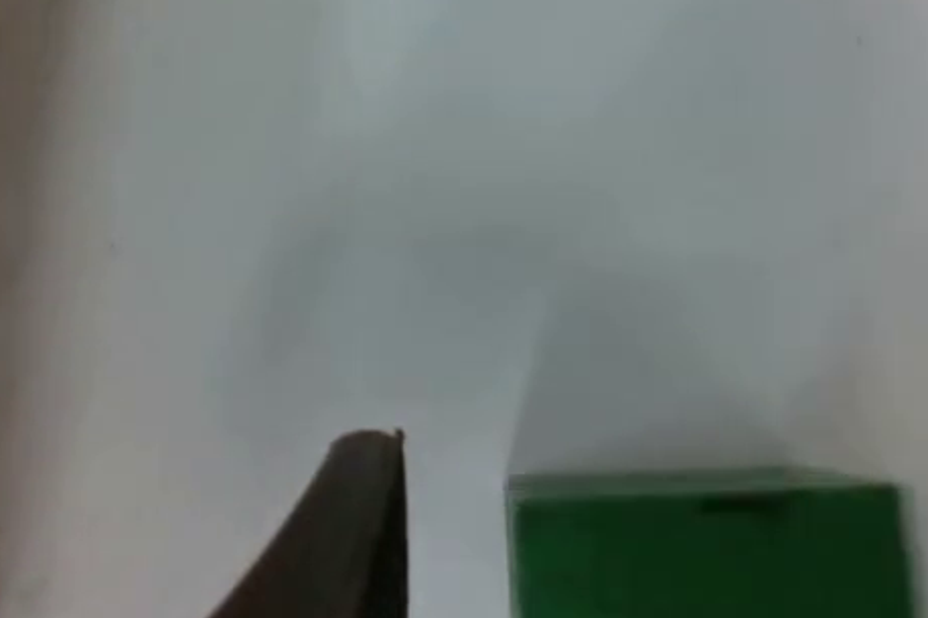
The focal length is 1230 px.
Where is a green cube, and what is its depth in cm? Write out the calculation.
Location: (746, 554)
Opposite edges: (513, 553), (906, 553)
Span in the image = 906 - 513 = 393 px
Actual span ~ 4.7 cm
Distance = focal length * actual span / span in the image = 1230 * 4.7 / 393 = 14.7 cm
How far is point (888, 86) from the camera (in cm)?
21.4
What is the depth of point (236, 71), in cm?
21.7
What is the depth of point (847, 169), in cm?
21.1
